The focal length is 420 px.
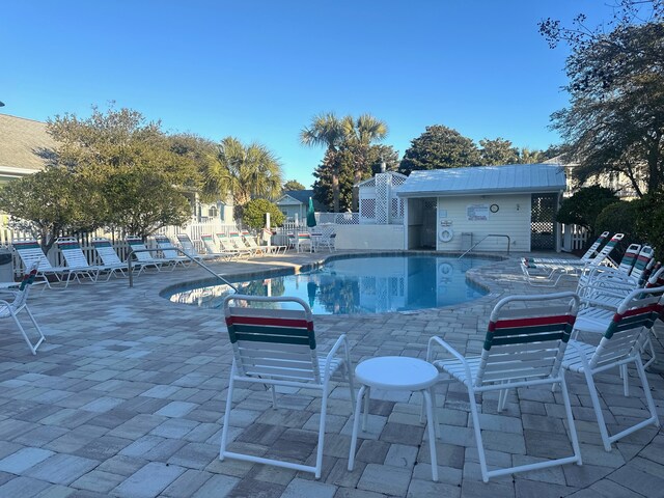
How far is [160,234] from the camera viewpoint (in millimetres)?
13242

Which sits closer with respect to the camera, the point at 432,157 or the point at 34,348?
the point at 34,348

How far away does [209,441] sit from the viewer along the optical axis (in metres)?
2.47

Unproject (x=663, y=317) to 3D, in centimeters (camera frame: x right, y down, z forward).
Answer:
(387, 81, 488)

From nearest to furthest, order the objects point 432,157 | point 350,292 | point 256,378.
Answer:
point 256,378
point 350,292
point 432,157

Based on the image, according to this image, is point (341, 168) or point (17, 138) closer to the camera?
point (17, 138)

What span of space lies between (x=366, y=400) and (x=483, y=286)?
6.15 metres

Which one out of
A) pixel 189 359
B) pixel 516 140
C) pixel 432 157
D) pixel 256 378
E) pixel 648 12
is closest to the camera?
pixel 256 378

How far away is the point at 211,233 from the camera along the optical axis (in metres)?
14.9

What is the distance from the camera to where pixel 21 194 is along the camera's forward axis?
28.5ft

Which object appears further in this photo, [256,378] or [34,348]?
[34,348]

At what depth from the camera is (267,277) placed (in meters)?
11.3

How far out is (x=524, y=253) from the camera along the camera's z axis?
569 inches

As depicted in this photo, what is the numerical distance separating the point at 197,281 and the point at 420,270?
21.1ft

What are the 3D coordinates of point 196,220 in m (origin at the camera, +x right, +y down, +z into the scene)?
(-6.03, -1.27, 18.64)

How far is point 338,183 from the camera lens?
89.5ft

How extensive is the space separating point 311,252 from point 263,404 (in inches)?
531

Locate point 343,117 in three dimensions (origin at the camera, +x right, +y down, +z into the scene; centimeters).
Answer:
(73, -804, 2562)

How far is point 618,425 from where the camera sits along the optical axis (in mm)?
2539

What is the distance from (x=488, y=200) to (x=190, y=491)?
15634 millimetres

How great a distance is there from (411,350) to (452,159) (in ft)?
107

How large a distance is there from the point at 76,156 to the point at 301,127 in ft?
44.9

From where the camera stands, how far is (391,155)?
38250 millimetres
